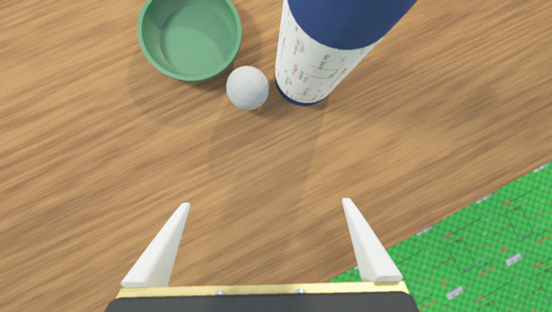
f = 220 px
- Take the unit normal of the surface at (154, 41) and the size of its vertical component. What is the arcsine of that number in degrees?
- 42°
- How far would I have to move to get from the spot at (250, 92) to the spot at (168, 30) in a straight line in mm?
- 126 millimetres
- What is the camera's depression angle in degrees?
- 86°
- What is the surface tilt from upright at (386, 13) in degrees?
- 26°
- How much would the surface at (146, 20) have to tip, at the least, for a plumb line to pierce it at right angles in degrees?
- 82°
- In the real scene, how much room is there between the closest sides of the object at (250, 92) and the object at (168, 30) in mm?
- 9 millimetres
